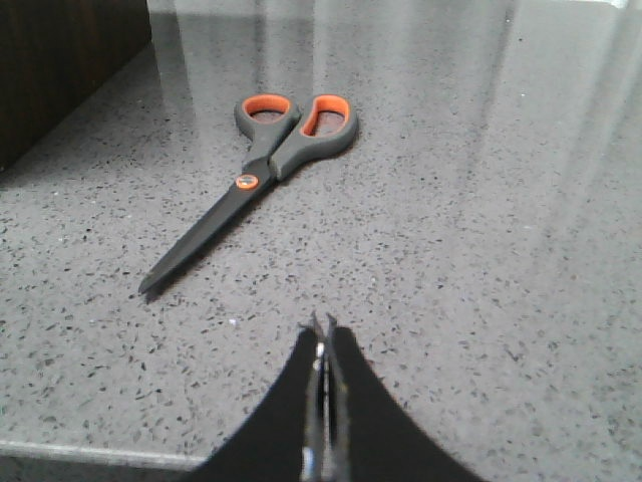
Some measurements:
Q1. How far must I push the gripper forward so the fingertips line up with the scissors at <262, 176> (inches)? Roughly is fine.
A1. 6 in.

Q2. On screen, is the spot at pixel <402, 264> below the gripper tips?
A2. No.

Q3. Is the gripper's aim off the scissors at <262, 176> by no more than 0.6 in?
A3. No.

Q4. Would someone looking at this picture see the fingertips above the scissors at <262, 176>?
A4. No.

